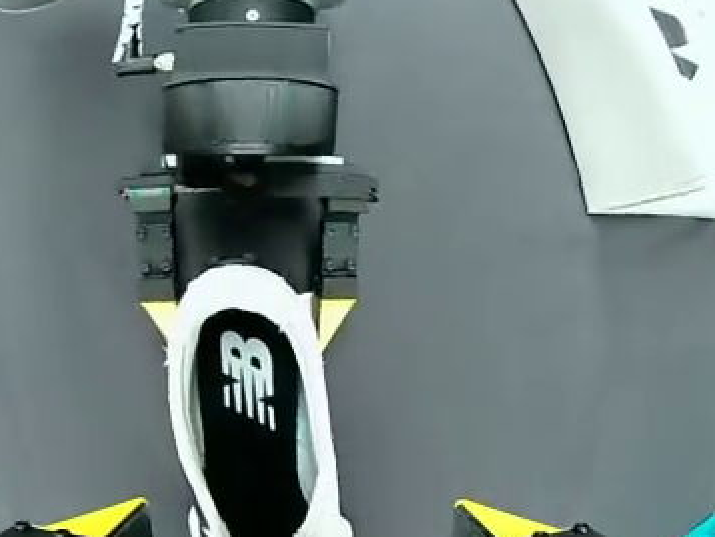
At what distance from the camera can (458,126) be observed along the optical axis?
312mm

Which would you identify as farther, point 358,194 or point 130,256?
point 130,256

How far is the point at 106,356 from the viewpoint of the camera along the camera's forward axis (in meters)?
0.246

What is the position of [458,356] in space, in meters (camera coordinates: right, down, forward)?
(0.074, 0.061, 0.293)

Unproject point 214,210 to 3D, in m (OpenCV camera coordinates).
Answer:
(-0.094, -0.042, 0.271)

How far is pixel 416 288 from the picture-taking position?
0.292 m

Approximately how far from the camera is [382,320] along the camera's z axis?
28.5cm

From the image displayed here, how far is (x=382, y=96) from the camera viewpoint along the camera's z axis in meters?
0.302

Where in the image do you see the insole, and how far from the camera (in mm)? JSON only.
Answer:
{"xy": [252, 388], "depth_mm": 226}

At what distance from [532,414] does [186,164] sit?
29.9 centimetres

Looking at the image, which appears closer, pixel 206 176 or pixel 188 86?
pixel 188 86

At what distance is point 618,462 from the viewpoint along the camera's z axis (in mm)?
319

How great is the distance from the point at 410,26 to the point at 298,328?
11.02 inches

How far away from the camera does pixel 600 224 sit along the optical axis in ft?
1.087

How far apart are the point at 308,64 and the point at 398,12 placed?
0.227 meters

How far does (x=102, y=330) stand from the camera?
248mm

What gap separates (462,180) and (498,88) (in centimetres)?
10.1
